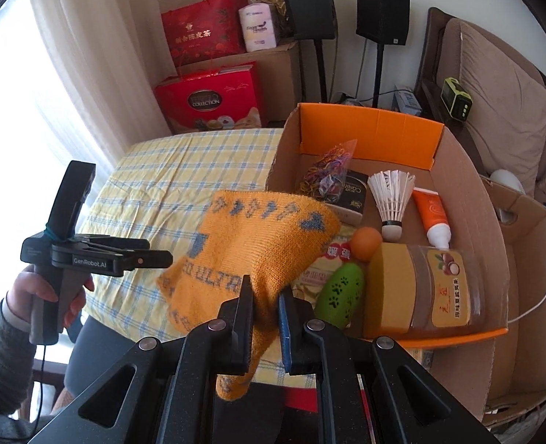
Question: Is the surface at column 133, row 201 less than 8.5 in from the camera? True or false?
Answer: False

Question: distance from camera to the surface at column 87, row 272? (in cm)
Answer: 14.3 cm or so.

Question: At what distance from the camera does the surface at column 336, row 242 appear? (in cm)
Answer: 26.5 cm.

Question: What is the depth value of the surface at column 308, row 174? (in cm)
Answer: It's 30.0 cm away.

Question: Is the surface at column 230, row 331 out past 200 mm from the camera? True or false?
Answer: False

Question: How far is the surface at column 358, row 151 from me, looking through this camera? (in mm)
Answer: I'd say 334 mm.

